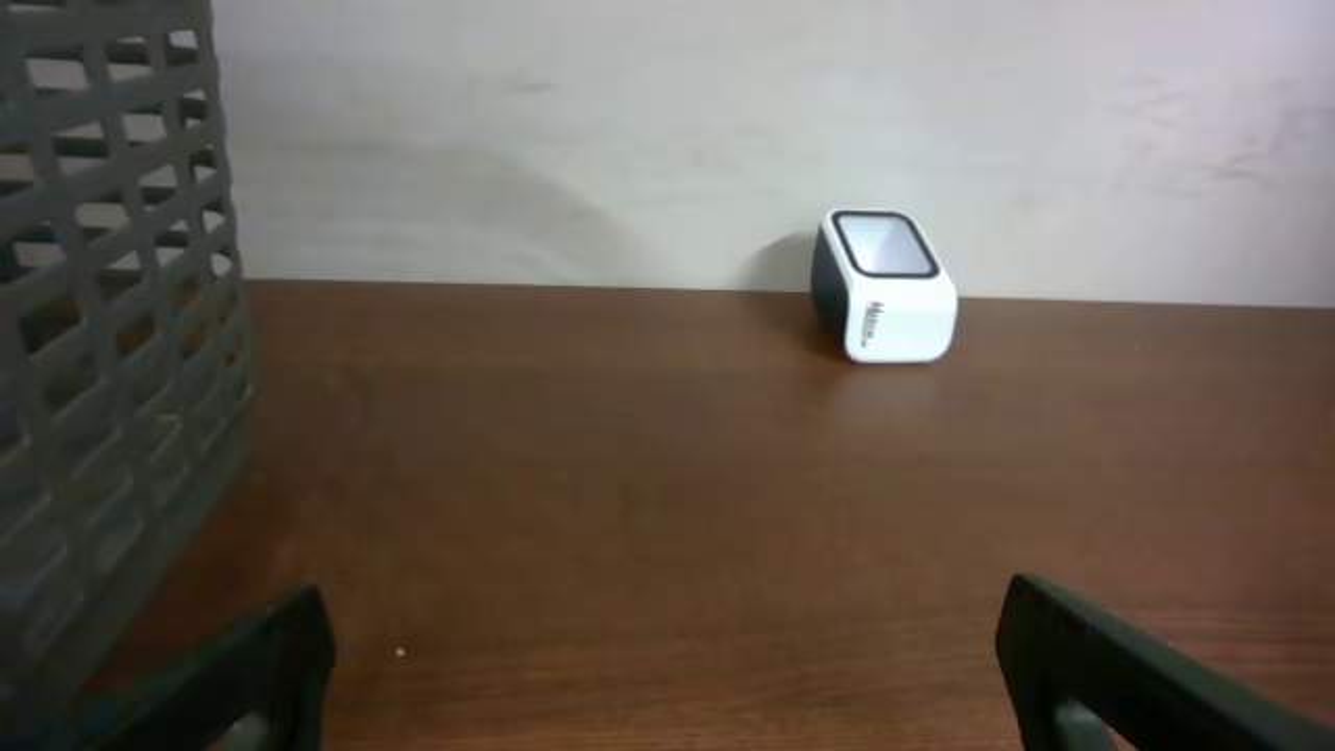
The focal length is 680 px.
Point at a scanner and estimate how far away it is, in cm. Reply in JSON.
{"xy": [887, 286], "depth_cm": 50.8}
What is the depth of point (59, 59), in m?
0.211
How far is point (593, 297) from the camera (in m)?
0.602
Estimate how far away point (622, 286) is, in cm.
62.8
